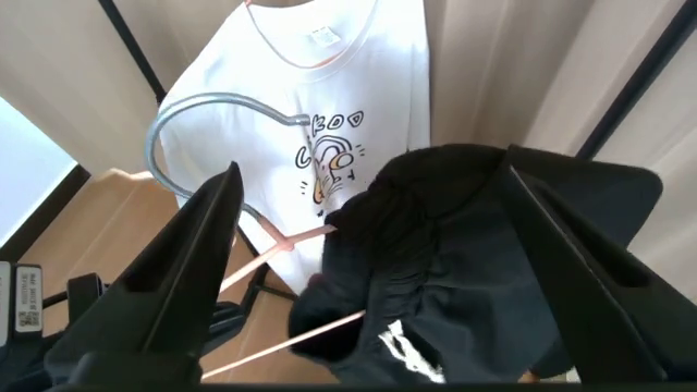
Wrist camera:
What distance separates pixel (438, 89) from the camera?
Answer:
Depth: 64.0 centimetres.
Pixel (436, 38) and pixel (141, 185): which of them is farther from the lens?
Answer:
Pixel (141, 185).
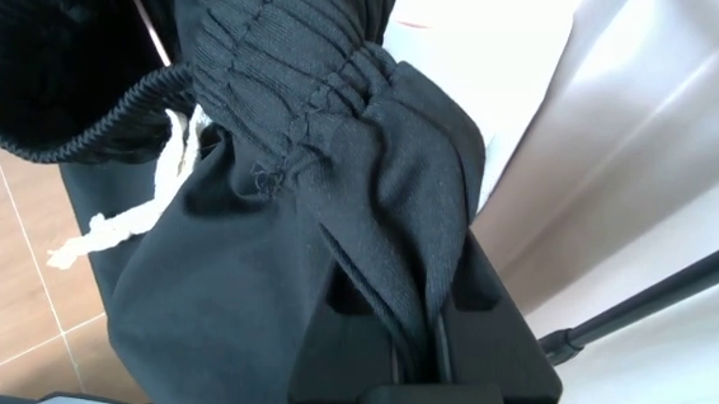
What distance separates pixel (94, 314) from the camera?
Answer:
Depth: 106.5 centimetres.
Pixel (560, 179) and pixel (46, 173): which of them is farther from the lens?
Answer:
Pixel (46, 173).
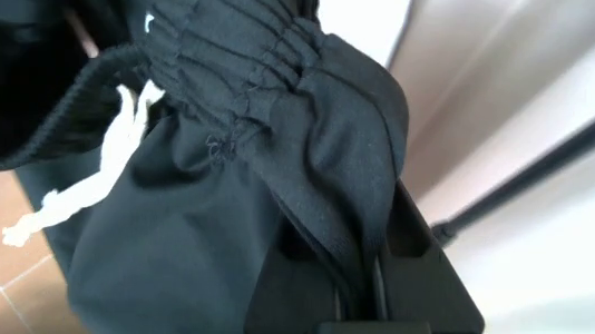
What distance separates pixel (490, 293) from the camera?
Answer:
Depth: 78.4 centimetres.
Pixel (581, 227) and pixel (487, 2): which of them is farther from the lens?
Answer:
Pixel (581, 227).
